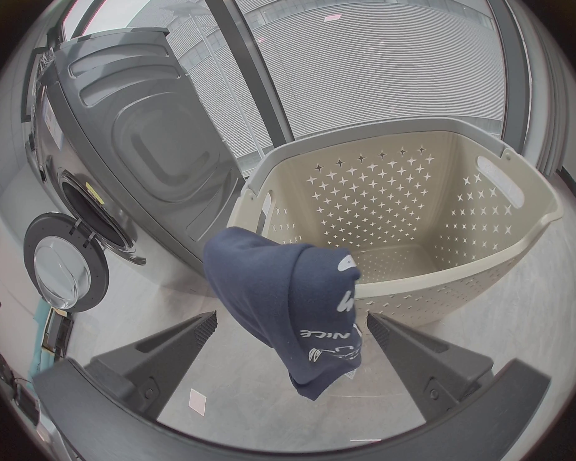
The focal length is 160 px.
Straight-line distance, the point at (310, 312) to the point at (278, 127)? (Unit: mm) Roughly 769 mm
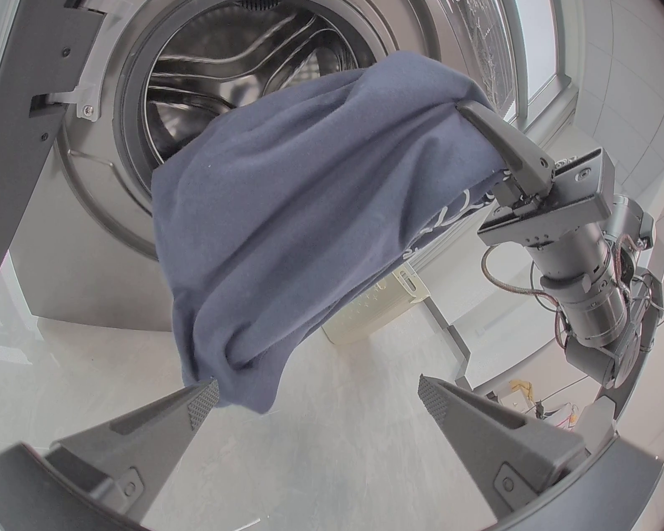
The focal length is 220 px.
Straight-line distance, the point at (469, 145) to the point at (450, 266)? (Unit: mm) Roughly 2510 mm
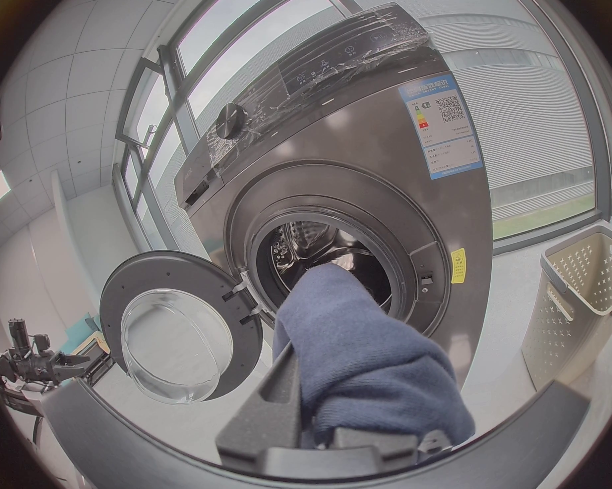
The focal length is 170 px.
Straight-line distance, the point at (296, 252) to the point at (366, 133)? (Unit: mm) Roughly 533 mm
